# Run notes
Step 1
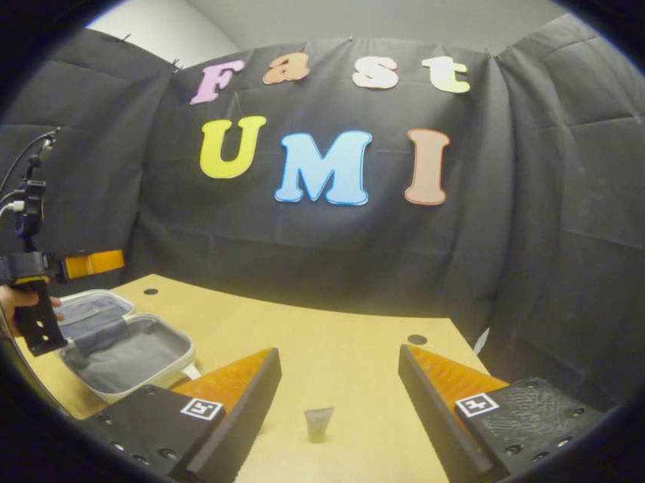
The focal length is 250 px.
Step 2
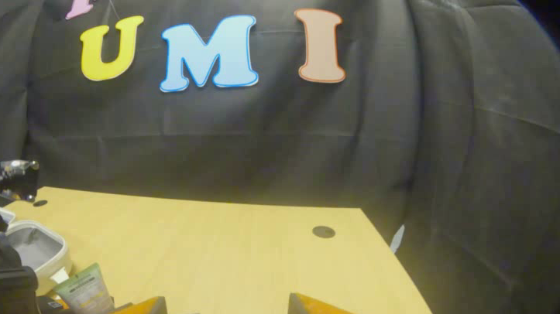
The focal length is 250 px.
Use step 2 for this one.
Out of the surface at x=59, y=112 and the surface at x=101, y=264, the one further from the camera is the surface at x=59, y=112.
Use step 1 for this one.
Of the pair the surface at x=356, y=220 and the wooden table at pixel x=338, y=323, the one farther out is the surface at x=356, y=220.
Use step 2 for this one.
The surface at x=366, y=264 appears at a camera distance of 41 cm.
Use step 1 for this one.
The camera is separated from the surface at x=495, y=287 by 69 cm.
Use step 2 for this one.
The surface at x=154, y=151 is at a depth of 75 cm.
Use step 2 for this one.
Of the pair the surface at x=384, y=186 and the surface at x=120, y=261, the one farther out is the surface at x=384, y=186.
